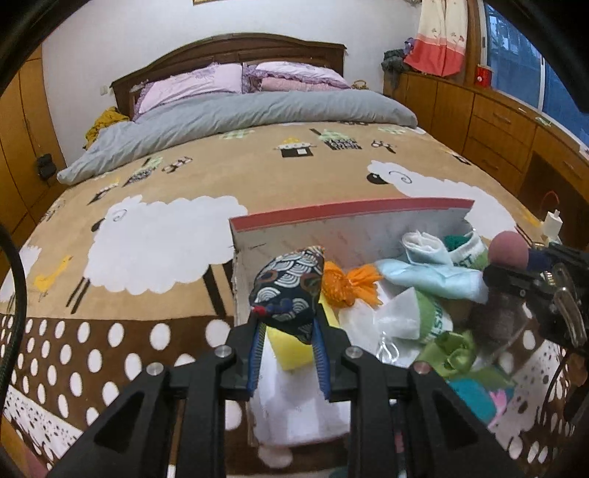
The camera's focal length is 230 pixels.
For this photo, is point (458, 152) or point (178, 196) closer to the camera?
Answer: Point (178, 196)
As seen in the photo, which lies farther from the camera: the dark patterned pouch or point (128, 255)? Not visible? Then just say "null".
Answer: Point (128, 255)
